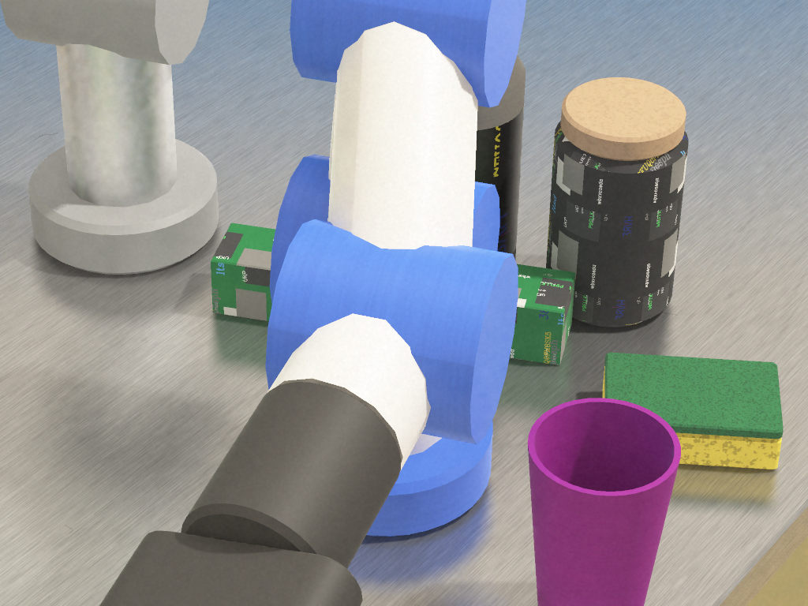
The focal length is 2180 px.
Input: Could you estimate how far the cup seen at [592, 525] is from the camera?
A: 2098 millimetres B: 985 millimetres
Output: B
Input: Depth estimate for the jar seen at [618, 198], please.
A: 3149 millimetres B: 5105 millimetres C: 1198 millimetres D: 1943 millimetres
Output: C
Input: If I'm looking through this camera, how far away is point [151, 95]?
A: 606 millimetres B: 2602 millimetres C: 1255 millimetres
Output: C
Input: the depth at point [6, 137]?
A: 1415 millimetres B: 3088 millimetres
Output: A
